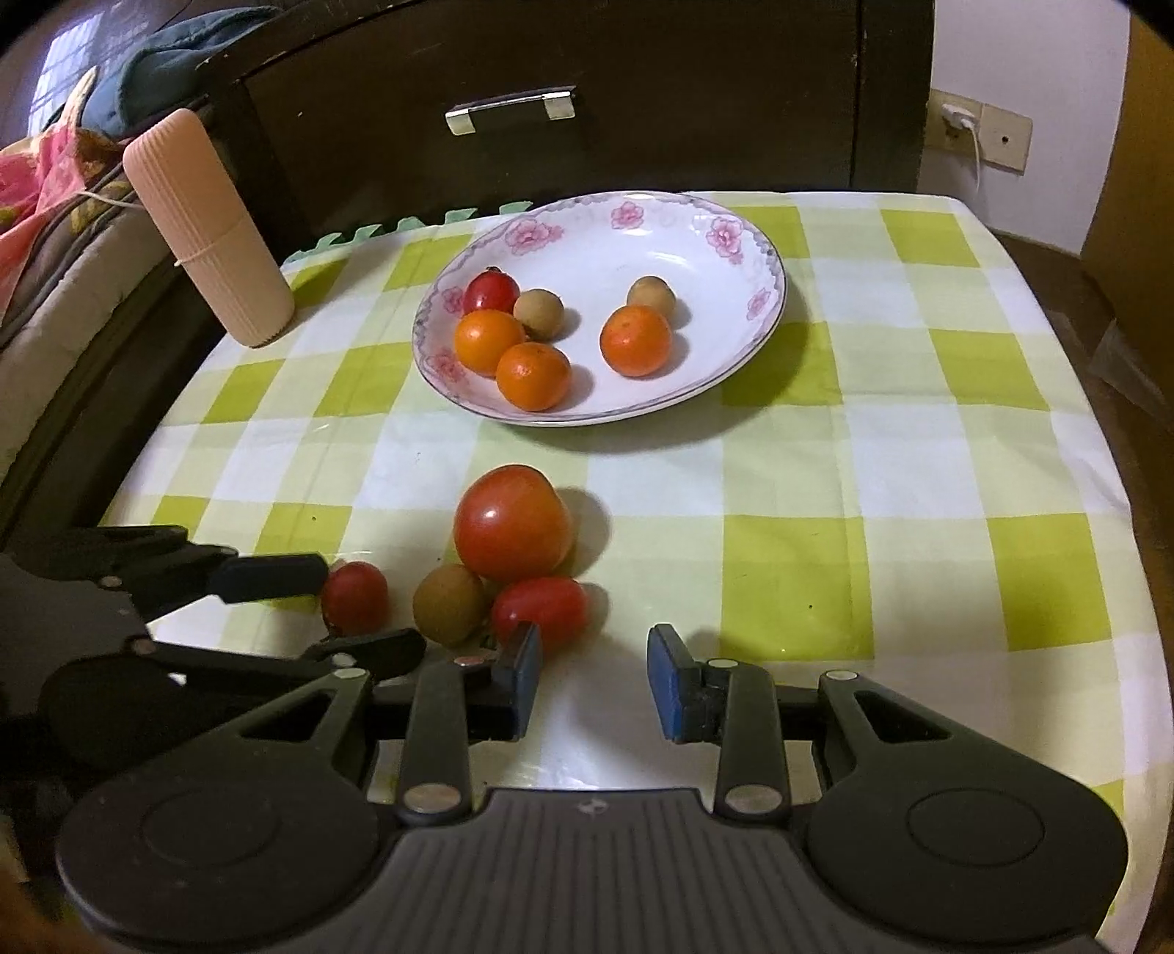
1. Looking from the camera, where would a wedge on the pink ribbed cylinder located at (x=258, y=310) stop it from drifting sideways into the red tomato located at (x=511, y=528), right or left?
right
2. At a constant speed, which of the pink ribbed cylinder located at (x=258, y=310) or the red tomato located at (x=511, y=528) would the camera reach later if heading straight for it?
the pink ribbed cylinder
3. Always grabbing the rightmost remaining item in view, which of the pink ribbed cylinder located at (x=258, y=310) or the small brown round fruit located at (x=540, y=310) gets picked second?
the pink ribbed cylinder
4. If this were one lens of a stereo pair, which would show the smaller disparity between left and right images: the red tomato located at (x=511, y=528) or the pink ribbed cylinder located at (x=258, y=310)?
the pink ribbed cylinder
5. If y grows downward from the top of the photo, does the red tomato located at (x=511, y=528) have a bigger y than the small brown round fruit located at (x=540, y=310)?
yes
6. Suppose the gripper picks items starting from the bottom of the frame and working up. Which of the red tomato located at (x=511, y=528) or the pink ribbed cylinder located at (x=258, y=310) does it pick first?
the red tomato
